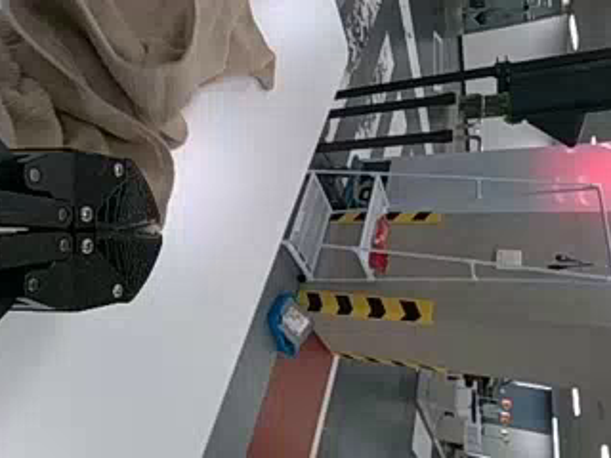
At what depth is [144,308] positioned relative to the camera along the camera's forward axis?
424 mm

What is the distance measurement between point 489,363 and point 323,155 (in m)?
1.661

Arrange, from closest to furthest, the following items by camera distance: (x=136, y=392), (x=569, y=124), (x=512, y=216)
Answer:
1. (x=136, y=392)
2. (x=569, y=124)
3. (x=512, y=216)

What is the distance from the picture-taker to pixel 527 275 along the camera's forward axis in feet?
6.918

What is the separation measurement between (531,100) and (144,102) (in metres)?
2.072

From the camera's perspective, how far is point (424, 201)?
2656mm

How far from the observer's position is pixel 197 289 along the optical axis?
0.498 meters

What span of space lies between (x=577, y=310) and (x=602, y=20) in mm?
7034

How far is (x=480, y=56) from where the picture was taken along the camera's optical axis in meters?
8.325

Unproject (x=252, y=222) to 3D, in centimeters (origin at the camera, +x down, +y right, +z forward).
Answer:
(-1.0, -7.7, 60.8)

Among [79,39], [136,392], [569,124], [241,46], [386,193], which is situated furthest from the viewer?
[386,193]

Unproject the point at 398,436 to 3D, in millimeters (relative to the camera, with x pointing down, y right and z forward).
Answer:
(2581, 1151, 5167)

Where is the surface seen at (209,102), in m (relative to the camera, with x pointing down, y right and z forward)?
(-0.160, -0.122, 0.520)

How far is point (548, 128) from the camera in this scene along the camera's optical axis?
2.071 metres

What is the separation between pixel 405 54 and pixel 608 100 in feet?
12.204

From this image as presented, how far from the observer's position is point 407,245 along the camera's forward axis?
2487mm

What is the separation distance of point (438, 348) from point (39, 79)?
98.49 inches

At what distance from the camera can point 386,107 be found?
2504 mm

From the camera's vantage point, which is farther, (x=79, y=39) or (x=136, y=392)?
(x=136, y=392)

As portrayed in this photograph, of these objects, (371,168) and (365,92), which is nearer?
(365,92)

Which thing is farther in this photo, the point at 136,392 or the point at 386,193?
the point at 386,193

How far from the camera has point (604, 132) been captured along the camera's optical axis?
19.388ft

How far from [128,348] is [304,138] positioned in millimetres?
489
